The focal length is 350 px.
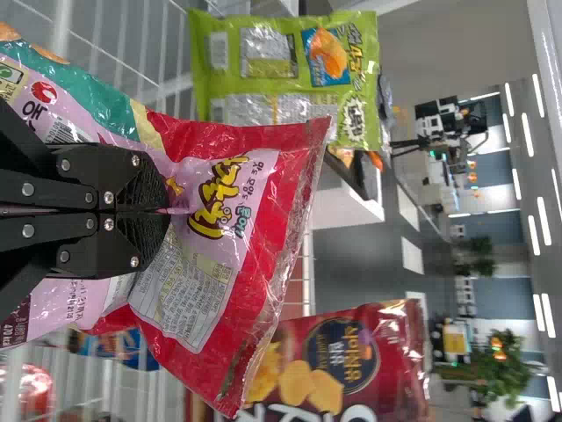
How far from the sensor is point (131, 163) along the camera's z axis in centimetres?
14.4

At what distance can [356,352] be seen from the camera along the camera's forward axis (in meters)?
0.32

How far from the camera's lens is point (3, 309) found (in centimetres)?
9.9

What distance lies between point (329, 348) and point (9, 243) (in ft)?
0.93

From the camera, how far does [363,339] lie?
1.060ft

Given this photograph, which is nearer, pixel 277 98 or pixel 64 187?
pixel 64 187

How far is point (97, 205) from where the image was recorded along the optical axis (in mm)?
127

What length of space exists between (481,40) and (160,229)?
223.9 cm

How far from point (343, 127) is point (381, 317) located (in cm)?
22.1

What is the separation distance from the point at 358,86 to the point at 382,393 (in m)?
0.33

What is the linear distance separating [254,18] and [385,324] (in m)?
0.36

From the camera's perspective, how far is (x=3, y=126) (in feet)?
0.32

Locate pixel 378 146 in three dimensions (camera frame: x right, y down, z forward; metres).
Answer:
(0.118, -0.079, 0.433)

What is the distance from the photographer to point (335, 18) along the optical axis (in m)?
0.40

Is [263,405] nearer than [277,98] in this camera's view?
Yes

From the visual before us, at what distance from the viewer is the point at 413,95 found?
2397 mm

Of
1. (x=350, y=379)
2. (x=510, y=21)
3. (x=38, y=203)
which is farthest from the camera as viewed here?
(x=510, y=21)

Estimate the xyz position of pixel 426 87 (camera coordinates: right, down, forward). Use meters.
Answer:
(0.944, -0.813, 2.299)

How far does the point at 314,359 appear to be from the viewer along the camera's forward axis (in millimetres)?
319

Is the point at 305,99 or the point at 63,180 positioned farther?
the point at 305,99

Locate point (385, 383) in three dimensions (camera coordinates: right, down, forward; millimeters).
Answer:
(93, 162, 318)

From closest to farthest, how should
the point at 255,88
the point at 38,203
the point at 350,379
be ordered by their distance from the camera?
the point at 38,203, the point at 350,379, the point at 255,88

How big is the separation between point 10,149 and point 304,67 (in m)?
0.35
